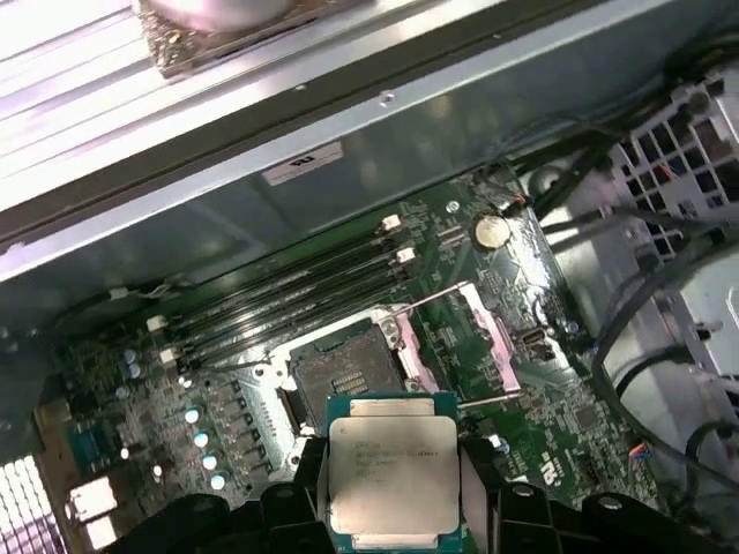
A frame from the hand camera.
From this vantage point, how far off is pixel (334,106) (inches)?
5.2 inches.
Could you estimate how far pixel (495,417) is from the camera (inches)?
10.6 inches.
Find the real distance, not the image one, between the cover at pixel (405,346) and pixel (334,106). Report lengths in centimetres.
16.3 centimetres.
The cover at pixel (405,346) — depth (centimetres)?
26.5 centimetres.
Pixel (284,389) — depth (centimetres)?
27.1 centimetres.
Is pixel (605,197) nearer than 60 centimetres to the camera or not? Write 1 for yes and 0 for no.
1
